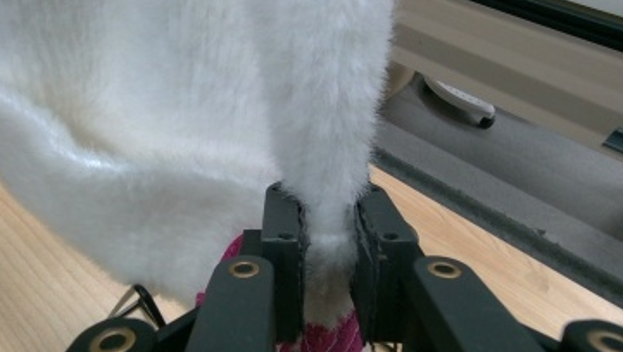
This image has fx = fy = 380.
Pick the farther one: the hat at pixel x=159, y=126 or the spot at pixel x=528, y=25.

The spot at pixel x=528, y=25

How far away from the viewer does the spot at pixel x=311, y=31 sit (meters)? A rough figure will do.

0.08 m

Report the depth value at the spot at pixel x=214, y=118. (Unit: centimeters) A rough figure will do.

16 cm

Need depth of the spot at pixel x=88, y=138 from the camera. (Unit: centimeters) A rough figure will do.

17 cm

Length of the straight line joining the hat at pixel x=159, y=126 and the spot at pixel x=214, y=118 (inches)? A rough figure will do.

1 in

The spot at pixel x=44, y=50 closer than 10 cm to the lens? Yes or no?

No

